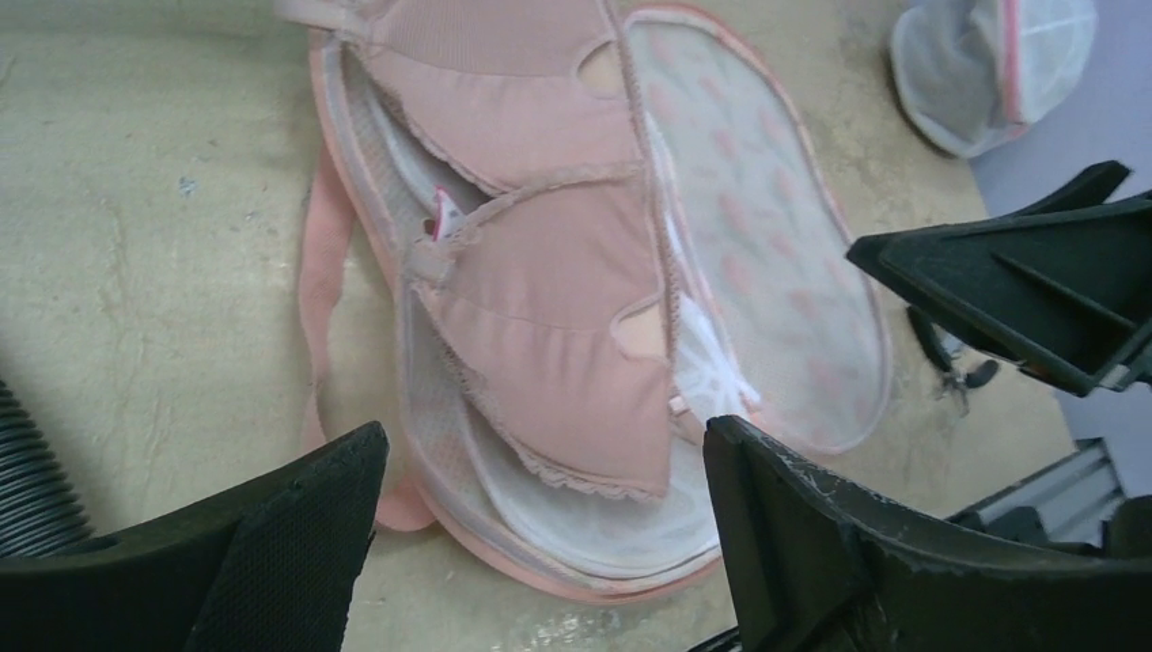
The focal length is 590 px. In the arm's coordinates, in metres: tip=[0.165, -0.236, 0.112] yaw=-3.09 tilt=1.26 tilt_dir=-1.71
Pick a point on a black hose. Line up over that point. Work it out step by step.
Black hose: at (41, 510)
Where the gripper would land: (454, 466)
Gap right in the image ≈ -0.110 m
Gap up in the image ≈ -0.019 m
Image right, in the arm's axes = (cos(yaw), sin(yaw)) = (cos(-3.09), sin(-3.09)) = (-0.999, -0.052)
Image up, in the arm's axes = (-sin(yaw), cos(yaw)) = (0.052, -0.999)
Move = gap right · image right + gap up · image up = -0.110 · (-0.999, -0.052) + (-0.019) · (0.052, -0.999) = (0.109, 0.025) m
Target = tip + move = (0.165, -0.236) + (0.109, 0.025) = (0.274, -0.211) m
Length of the move = √(0.109² + 0.025²) = 0.112 m
Lined up to begin with (within 0.02 m)? 0.112 ≥ 0.02, so no
